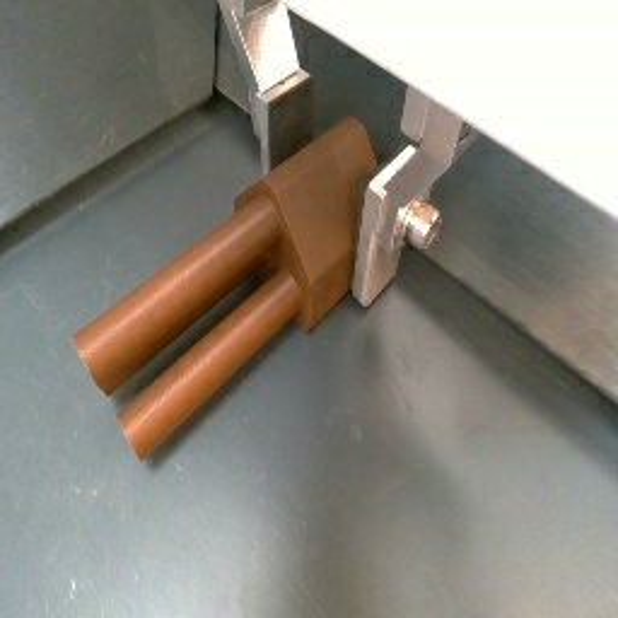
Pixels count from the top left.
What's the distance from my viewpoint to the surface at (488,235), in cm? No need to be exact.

13 cm or so.

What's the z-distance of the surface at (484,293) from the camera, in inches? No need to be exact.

The camera is 5 in from the surface at (484,293).

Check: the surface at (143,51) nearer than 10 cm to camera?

No.

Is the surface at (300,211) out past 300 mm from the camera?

No.

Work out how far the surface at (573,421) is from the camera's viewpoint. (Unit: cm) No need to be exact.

Estimated at 12 cm.

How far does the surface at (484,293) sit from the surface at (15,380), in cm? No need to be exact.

It's about 16 cm.

